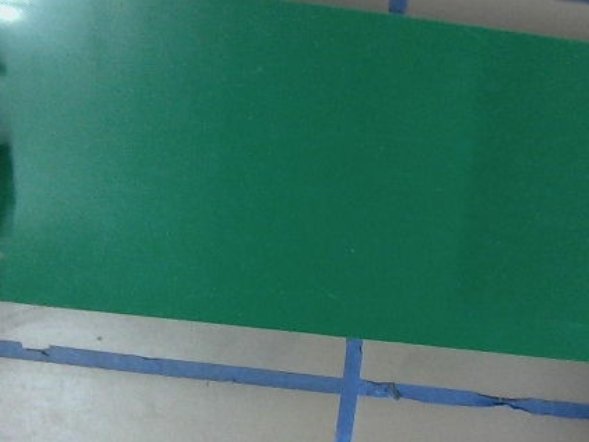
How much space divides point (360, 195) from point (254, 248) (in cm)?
5.5

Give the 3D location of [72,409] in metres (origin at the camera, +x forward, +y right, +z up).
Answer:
(0.386, -0.130, -0.111)

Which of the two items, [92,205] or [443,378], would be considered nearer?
[92,205]

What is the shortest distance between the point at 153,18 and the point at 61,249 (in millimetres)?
113

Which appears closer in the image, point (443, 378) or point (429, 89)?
point (429, 89)

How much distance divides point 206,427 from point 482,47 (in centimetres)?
26.2

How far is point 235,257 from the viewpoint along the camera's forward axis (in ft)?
0.99

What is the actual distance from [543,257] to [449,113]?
0.269 feet

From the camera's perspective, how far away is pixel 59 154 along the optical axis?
0.999 feet

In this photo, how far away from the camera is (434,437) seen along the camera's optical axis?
0.38 meters

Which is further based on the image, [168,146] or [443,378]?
[443,378]

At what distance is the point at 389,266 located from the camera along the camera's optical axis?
0.30 meters

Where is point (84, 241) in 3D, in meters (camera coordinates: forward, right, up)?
(0.306, -0.097, -0.009)

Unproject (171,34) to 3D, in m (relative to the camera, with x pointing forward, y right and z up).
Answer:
(0.299, -0.055, 0.084)

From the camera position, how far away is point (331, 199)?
0.30 m

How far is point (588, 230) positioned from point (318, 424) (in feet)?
0.63

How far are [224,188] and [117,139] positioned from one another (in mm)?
53

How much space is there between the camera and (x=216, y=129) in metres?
0.30

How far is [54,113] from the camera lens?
0.30 meters

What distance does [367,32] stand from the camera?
0.970 ft

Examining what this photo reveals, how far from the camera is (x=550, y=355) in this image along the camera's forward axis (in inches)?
11.82
